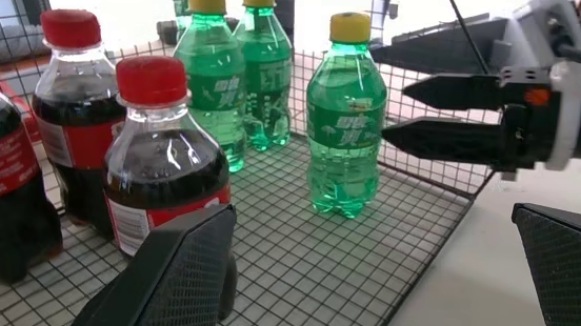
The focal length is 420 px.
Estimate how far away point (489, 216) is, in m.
0.364
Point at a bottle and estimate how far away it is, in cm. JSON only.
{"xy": [345, 123], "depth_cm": 29.8}
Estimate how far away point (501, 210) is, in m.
0.371
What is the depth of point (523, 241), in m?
0.097
